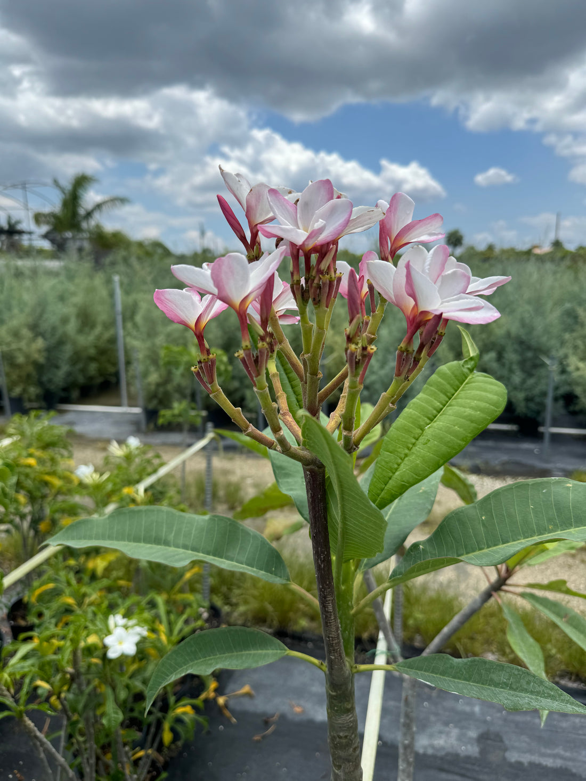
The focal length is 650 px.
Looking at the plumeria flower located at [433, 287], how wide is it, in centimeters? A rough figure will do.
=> 9cm
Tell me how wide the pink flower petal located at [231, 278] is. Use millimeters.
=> 24mm
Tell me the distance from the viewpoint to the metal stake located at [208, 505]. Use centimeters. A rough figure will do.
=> 172cm
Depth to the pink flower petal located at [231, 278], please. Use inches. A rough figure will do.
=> 16in
